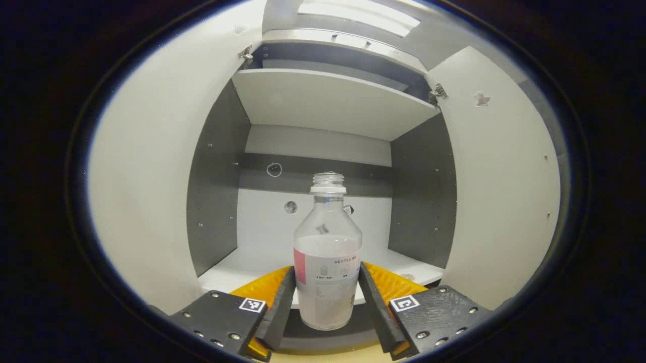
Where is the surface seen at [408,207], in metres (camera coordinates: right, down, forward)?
(0.266, 0.084, 0.448)

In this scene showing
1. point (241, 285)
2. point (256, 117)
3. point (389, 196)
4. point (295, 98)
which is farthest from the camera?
point (389, 196)

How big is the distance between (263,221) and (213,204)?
0.640 ft

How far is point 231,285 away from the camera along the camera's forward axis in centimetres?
19.8

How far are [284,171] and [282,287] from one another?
0.419 m

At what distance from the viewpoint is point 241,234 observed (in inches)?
16.76

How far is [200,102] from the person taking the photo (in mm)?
149

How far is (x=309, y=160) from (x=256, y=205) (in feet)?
0.752

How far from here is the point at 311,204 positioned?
48.6cm

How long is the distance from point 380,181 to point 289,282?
1.647 feet

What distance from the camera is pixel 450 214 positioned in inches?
11.11

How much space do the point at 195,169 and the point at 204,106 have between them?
114 mm

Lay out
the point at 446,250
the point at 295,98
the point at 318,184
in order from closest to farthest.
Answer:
the point at 318,184, the point at 446,250, the point at 295,98

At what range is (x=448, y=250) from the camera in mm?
260

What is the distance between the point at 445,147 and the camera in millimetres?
308

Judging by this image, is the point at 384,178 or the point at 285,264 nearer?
the point at 285,264

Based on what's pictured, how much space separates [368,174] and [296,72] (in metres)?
0.417

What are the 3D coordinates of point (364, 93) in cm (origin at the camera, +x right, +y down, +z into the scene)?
(9.5, -24.0, 30.9)

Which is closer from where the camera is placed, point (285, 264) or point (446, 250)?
point (446, 250)

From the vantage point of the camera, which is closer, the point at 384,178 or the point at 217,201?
the point at 217,201

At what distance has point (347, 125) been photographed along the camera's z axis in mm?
482

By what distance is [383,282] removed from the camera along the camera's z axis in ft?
0.322

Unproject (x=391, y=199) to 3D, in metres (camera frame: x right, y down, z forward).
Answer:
(0.246, 0.064, 0.542)
